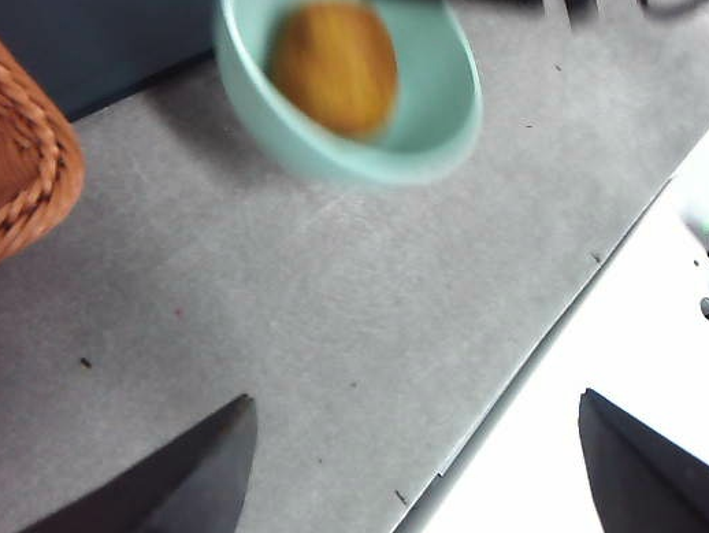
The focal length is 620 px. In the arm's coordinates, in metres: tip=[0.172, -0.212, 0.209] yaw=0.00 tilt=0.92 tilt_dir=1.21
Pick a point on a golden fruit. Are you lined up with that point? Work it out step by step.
Golden fruit: at (334, 67)
Going straight down, the gripper lands at: (244, 509)
Gap right in the image ≈ 0.003 m
Gap up in the image ≈ 0.187 m
Image right, in the arm's axes = (cos(yaw), sin(yaw)) = (cos(0.00), sin(0.00)) = (1.000, 0.000)
Image up, in the arm's axes = (-sin(yaw), cos(yaw)) = (0.000, 1.000)
Move = gap right · image right + gap up · image up = 0.003 · (1.000, 0.000) + 0.187 · (0.000, 1.000) = (0.003, 0.187) m
New position = tip + move = (0.172, -0.212) + (0.003, 0.187) = (0.175, -0.025) m
Length of the move = √(0.003² + 0.187²) = 0.187 m
Lined up (within 0.02 m)? 0.187 ≥ 0.02, so no
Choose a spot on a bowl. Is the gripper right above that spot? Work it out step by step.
Bowl: at (438, 137)
Going straight down, the gripper lands at: (244, 509)
Gap right in the image ≈ 0.063 m
Gap up in the image ≈ 0.172 m
Image right, in the arm's axes = (cos(yaw), sin(yaw)) = (cos(0.00), sin(0.00)) = (1.000, 0.000)
Image up, in the arm's axes = (-sin(yaw), cos(yaw)) = (0.000, 1.000)
Move = gap right · image right + gap up · image up = 0.063 · (1.000, 0.000) + 0.172 · (0.000, 1.000) = (0.063, 0.172) m
New position = tip + move = (0.172, -0.212) + (0.063, 0.172) = (0.235, -0.040) m
Length of the move = √(0.063² + 0.172²) = 0.183 m
Lined up (within 0.02 m)? 0.183 ≥ 0.02, so no
